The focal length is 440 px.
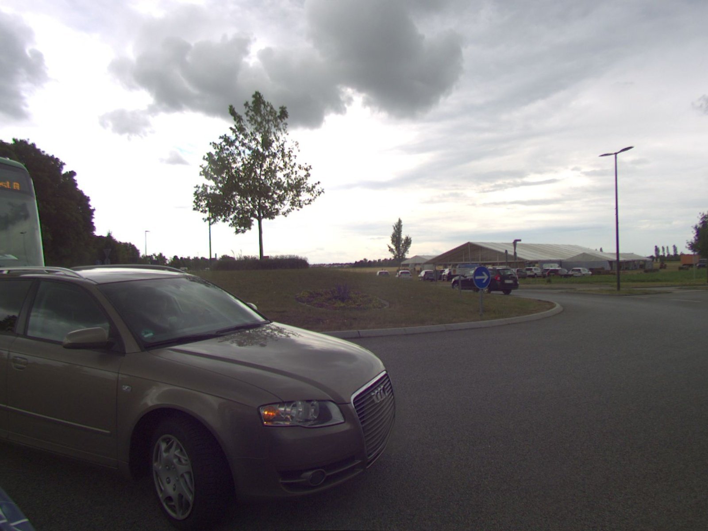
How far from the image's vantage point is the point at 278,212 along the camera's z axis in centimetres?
2153

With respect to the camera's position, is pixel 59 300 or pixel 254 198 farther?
pixel 254 198

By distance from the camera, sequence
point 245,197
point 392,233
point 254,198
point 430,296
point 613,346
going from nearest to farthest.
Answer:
1. point 613,346
2. point 430,296
3. point 245,197
4. point 254,198
5. point 392,233

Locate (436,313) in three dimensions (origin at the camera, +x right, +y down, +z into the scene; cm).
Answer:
(215, 123, 1171)

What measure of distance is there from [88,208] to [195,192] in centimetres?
4275

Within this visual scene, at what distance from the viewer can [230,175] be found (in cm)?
1901

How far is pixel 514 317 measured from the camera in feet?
37.9

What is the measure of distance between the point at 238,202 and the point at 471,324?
12.1 metres

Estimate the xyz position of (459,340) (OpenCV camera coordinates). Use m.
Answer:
(1.97, 1.36, 8.41)

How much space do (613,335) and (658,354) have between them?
1.97 meters

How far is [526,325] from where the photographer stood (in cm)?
1033

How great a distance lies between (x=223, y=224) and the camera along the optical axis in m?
21.2

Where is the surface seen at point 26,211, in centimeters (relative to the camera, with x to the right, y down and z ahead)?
(-514, -83, 669)

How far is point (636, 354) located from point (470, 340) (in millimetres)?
2543

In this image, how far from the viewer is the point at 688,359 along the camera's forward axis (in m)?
6.78

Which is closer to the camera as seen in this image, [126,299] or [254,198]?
[126,299]

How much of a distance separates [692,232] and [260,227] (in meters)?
38.4

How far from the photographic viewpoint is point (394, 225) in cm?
3899

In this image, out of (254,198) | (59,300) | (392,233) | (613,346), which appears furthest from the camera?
(392,233)

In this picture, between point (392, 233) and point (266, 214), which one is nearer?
point (266, 214)

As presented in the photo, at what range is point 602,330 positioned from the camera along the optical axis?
31.7ft

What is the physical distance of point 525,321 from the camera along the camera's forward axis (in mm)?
10927

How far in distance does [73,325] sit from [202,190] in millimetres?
16818
